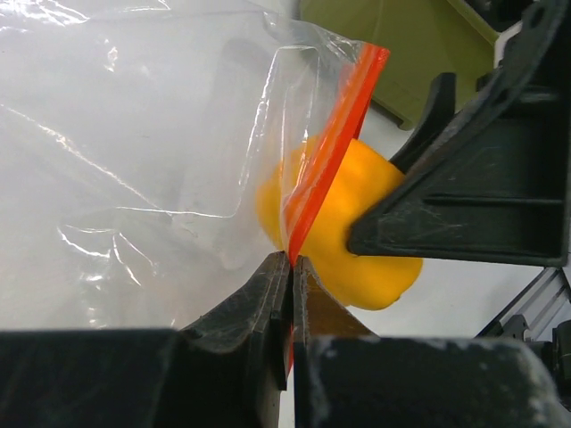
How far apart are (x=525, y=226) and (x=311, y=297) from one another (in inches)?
4.18

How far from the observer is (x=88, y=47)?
299mm

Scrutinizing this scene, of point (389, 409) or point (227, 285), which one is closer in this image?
point (389, 409)

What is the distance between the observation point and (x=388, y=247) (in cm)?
16.0

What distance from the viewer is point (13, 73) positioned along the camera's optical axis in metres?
0.265

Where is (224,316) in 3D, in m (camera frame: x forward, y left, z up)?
(0.088, 0.014, -0.023)

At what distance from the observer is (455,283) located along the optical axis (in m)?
0.485

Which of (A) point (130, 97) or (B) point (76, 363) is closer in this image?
(B) point (76, 363)

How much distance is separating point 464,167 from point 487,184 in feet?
0.038

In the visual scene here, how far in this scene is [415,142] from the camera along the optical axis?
0.242 meters

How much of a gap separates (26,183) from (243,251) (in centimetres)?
15.4

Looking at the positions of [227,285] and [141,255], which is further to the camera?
[227,285]

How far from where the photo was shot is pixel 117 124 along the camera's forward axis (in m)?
0.297

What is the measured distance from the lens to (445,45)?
0.368 meters

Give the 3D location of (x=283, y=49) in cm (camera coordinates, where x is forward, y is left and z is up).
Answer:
(39.2, 0.2, 16.6)

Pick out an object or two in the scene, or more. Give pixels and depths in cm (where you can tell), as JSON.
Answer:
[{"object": "clear zip-top bag", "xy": [92, 170]}, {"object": "yellow-orange bell pepper", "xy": [341, 232], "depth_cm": 16.5}]

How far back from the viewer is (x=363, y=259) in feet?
0.566

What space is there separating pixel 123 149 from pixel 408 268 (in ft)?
0.738
